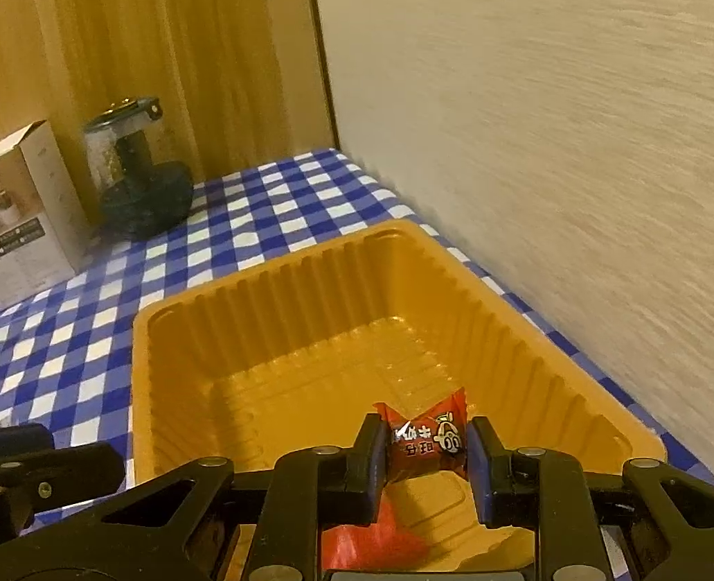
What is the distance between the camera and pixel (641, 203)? That's 22.9 cm.
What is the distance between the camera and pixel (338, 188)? That's 62.2 cm.
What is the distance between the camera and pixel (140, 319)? That's 33.7 cm.
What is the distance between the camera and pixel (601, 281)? That's 28.0 cm.
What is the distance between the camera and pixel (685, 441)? That's 23.6 cm.
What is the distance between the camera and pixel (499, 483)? That's 9.1 cm.
